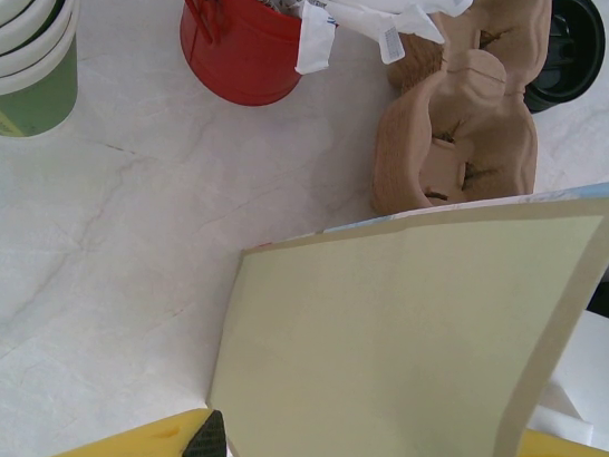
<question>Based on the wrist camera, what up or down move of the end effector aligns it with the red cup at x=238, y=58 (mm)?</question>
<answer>70 mm up relative to the gripper axis.</answer>
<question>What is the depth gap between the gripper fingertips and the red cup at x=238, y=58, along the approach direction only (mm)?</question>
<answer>213 mm along the approach axis.</answer>
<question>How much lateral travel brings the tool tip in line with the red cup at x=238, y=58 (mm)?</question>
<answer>49 mm to the left.</answer>
